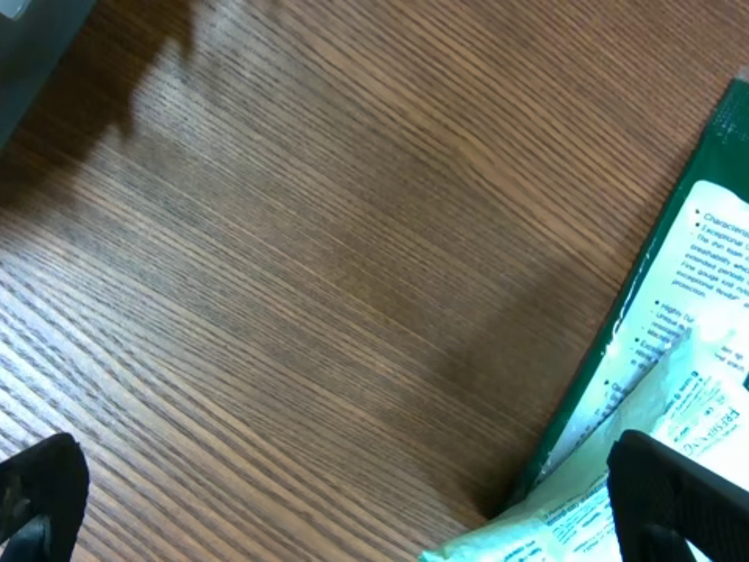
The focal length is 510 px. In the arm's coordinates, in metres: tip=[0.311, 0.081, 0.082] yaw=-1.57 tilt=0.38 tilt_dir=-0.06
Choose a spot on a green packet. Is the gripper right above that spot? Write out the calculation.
Green packet: at (740, 248)
Where the gripper would land: (342, 354)
Gap right in the image ≈ 0.139 m
Gap up in the image ≈ 0.041 m
Image right, in the arm's axes = (cos(yaw), sin(yaw)) = (cos(-1.57), sin(-1.57)) = (0.001, -1.000)
Image up, in the arm's axes = (-sin(yaw), cos(yaw)) = (1.000, 0.001)
Move = gap right × image right + gap up × image up = 0.139 × (0.001, -1.000) + 0.041 × (1.000, 0.001) = (0.041, -0.139) m
Target = tip + move = (0.311, 0.081) + (0.041, -0.139) = (0.352, -0.058) m
Length of the move = √(0.041² + (-0.139)²) = 0.145 m
Lined up (within 0.02 m)? 0.145 ≥ 0.02, so no
